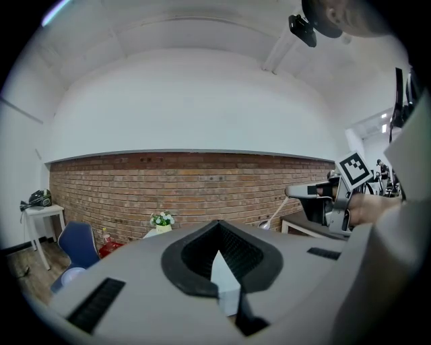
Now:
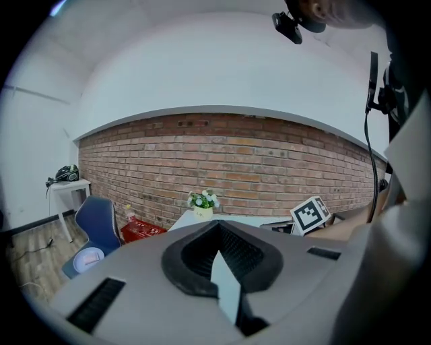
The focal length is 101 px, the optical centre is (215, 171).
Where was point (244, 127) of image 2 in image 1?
[189, 161]
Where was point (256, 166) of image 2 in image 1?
[201, 190]
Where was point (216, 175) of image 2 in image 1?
[171, 199]
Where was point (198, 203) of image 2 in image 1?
[157, 222]
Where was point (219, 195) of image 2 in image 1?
[175, 214]
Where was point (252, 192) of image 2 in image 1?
[200, 209]
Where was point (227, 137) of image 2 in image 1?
[177, 169]
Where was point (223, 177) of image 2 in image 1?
[176, 200]
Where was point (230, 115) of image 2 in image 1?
[179, 152]
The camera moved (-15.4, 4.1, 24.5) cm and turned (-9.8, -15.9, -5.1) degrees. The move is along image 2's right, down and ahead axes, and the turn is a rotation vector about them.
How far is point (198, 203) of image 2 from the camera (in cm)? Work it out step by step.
Same point in image 1: (157, 222)
Lens distortion: too large to triangulate
Depth by eye ≈ 55.4 cm
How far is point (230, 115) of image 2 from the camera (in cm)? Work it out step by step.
Same point in image 1: (179, 152)
Lens distortion: too large to triangulate
Depth by eye ≈ 62.5 cm
